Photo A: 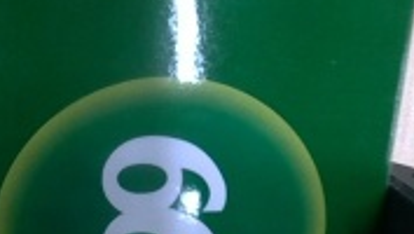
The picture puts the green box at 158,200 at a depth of 2.9 inches.
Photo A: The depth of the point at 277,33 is 3.0 inches.
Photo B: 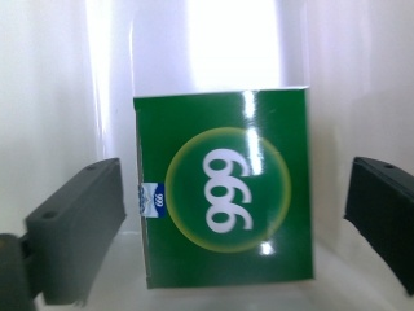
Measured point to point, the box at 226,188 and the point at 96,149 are 5.2 inches apart.
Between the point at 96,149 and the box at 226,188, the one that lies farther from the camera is the point at 96,149.
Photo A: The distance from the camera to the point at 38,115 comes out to 2.8 inches.
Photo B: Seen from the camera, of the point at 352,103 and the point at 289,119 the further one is the point at 352,103.
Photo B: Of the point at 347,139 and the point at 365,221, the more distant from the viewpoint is the point at 347,139.
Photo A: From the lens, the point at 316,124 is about 3.1 inches away.
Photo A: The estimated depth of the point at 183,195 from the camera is 3.0 inches.
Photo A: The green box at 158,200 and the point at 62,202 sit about 0.6 inches from each other.
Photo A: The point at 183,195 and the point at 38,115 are 1.0 inches apart.
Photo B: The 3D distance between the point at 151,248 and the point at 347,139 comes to 6.2 inches.
